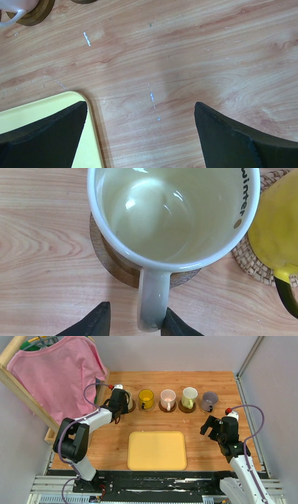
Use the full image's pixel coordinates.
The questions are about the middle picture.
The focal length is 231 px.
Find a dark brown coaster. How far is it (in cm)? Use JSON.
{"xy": [111, 263], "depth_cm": 19.7}
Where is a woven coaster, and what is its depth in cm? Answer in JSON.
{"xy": [255, 265], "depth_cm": 20.9}
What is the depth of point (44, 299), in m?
0.204
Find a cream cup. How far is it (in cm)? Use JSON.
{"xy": [170, 197], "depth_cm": 18.0}
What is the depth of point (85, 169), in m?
0.202
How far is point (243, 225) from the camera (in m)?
0.105
